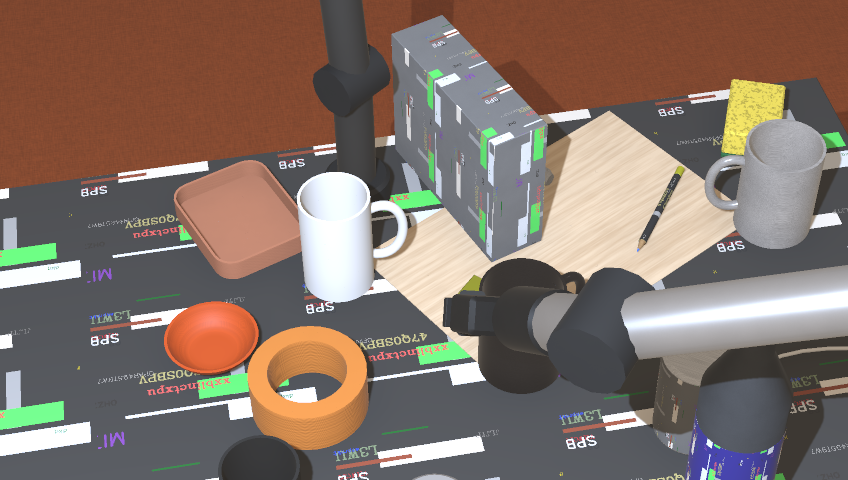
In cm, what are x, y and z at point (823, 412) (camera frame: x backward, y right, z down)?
(-158.6, 38.2, 16.5)

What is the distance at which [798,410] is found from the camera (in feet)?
5.209

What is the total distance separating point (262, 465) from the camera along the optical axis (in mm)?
1507

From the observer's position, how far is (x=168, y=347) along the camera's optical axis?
1.624 metres

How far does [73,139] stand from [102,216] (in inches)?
39.99

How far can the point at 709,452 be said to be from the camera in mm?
1388

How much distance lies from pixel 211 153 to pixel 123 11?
16.78 inches

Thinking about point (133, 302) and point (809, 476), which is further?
point (133, 302)

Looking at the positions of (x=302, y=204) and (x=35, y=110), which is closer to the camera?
(x=302, y=204)

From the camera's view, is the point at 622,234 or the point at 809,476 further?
the point at 622,234

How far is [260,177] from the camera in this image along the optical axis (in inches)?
71.60

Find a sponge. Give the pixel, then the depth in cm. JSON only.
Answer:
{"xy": [749, 112], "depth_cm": 182.9}

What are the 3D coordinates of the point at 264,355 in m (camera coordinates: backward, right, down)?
(-1.582, -0.152, 0.110)

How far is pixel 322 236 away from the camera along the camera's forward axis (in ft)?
5.331

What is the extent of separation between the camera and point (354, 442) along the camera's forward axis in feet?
5.146

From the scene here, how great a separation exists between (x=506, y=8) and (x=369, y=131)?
4.354 ft

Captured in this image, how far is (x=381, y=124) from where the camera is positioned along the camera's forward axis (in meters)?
2.777

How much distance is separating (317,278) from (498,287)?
19.3cm
